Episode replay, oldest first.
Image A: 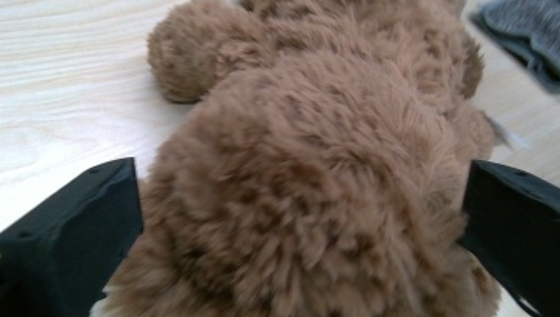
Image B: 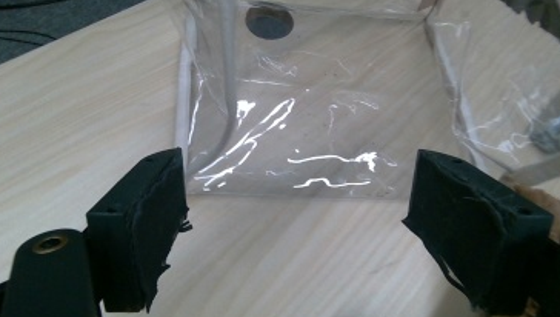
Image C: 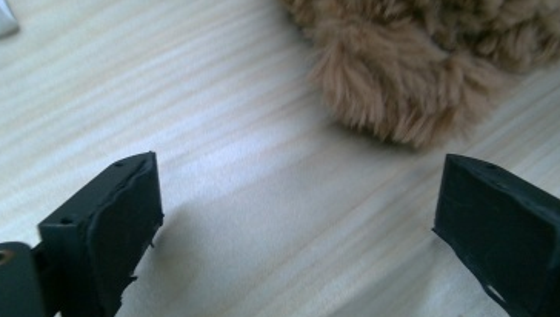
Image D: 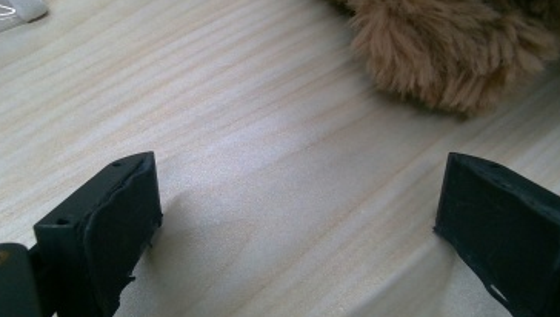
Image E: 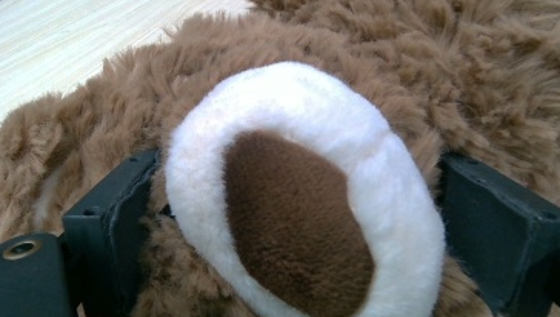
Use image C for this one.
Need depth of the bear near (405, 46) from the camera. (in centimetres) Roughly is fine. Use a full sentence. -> The bear near (405, 46) is at a depth of 9 centimetres.
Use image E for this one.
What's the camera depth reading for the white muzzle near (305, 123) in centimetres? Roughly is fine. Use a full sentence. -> The camera's distance to the white muzzle near (305, 123) comes out to 7 centimetres.
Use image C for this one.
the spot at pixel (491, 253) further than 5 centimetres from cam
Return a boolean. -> True
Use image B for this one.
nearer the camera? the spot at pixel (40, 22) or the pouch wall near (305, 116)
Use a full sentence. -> For the spot at pixel (40, 22) versus the pouch wall near (305, 116), closer to the camera is the pouch wall near (305, 116).
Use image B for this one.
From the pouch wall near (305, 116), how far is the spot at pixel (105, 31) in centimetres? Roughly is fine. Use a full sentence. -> Measured in 3D, the distance from the pouch wall near (305, 116) to the spot at pixel (105, 31) is 19 centimetres.
